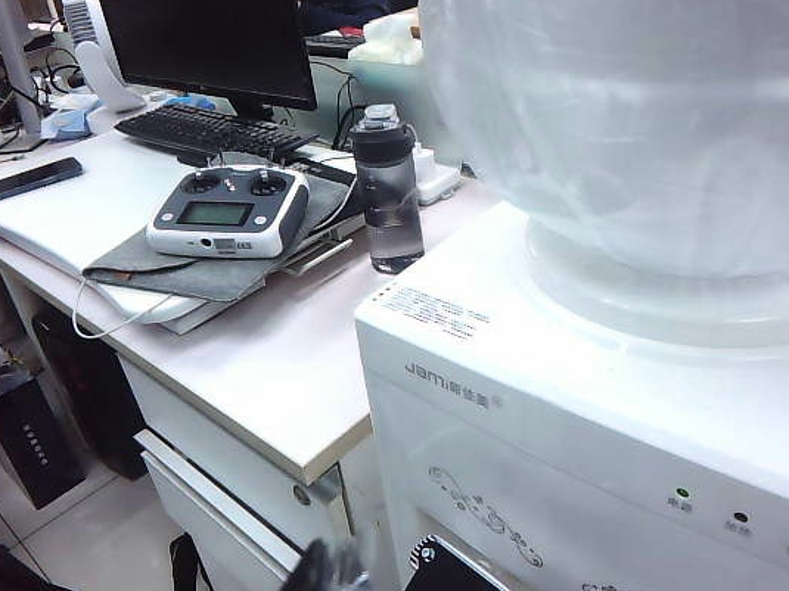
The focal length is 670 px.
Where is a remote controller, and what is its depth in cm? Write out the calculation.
Position in the image: (227, 211)
Opposite edges: (155, 213), (304, 213)
Size in pixels = 304 − 155 = 149 px
Physical size ≈ 17.7 cm
Depth = focal length × physical size / size in pixels = 670 × 17.7 / 149 = 79.6 cm
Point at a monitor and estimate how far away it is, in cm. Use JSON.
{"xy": [196, 5], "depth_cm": 107.5}
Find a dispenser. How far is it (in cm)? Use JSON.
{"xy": [572, 376], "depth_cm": 33.1}
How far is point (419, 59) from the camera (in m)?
1.112
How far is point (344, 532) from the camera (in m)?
0.654
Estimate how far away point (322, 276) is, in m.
0.868
